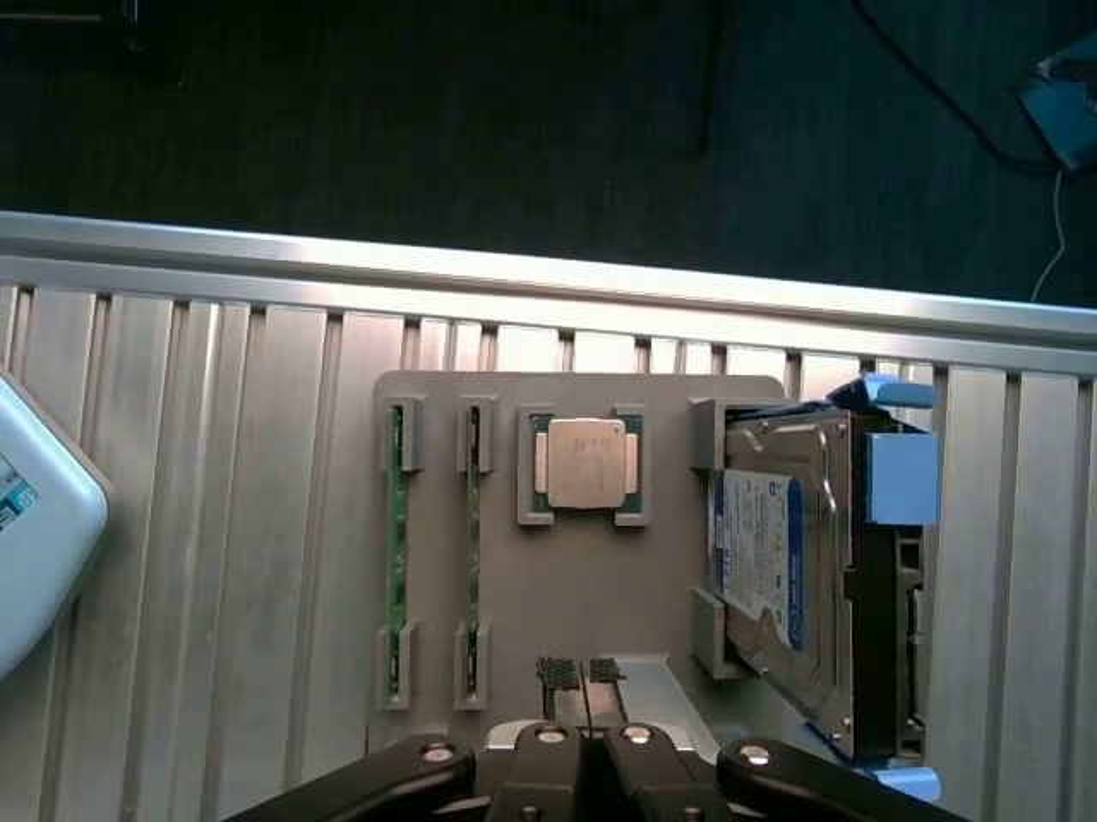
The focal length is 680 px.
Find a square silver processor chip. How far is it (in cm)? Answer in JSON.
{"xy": [585, 466], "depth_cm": 32.6}
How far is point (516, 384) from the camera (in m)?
0.342
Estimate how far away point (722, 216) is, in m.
1.236
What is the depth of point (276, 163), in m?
1.205
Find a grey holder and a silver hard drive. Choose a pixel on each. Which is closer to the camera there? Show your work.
Grey holder: pixel (513, 600), depth ≈ 33.5 cm
Silver hard drive: pixel (779, 565), depth ≈ 24.2 cm
Compare the depths: 24.2 < 33.5
Answer: silver hard drive
